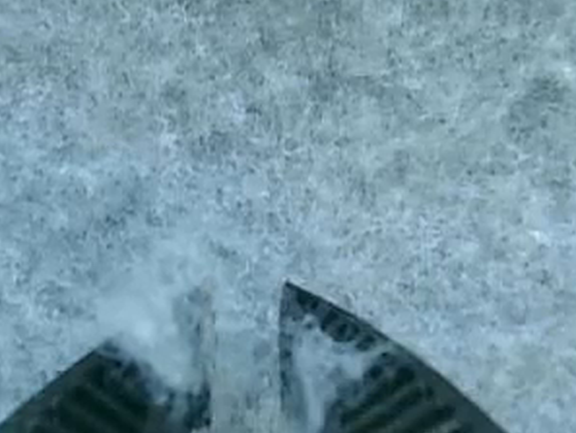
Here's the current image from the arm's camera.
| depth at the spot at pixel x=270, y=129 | 13.1 centimeters. |
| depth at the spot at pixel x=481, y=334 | 12.9 centimeters. |
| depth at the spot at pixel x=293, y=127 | 13.1 centimeters. |
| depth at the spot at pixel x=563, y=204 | 12.9 centimeters. |
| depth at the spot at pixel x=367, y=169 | 13.0 centimeters. |
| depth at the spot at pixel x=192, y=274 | 13.1 centimeters. |
